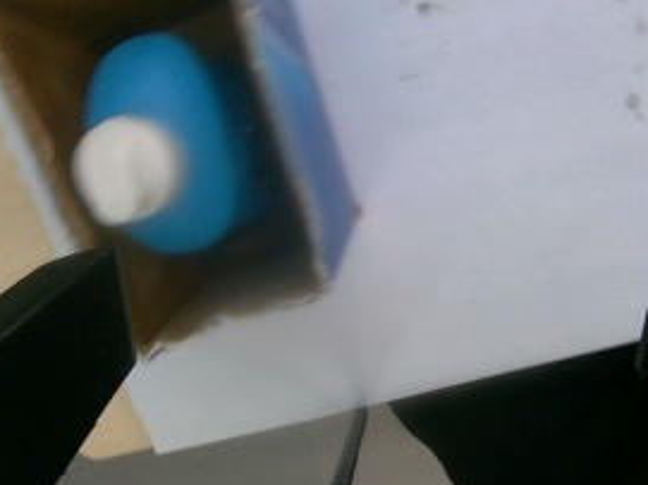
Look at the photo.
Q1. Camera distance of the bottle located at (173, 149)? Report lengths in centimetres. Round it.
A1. 17

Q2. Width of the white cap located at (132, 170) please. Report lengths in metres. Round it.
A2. 0.03

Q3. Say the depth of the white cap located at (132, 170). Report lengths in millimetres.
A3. 158

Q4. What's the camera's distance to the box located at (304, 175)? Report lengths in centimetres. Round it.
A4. 20

